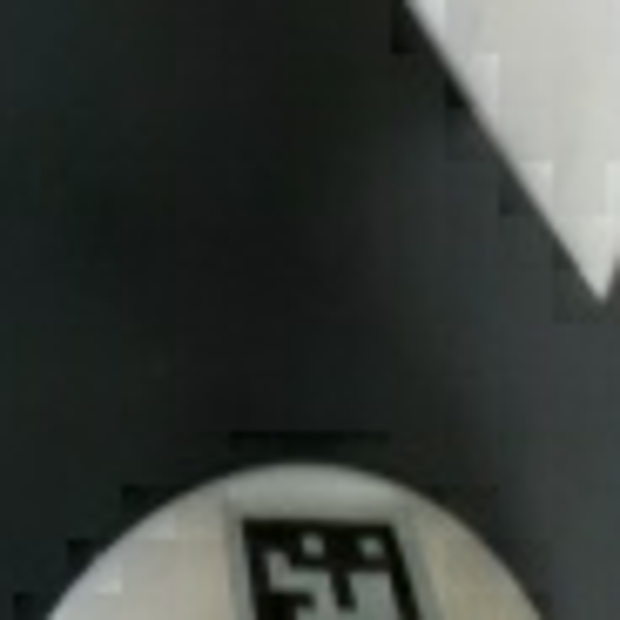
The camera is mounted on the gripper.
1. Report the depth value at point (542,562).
15.3 centimetres.
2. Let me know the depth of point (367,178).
13.7 centimetres.
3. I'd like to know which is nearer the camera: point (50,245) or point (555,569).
Point (50,245).
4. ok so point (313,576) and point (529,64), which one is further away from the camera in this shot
Point (313,576).
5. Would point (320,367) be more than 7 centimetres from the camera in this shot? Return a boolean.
True
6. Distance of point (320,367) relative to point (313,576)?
1.7 centimetres.
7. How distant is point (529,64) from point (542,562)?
6.3 centimetres.
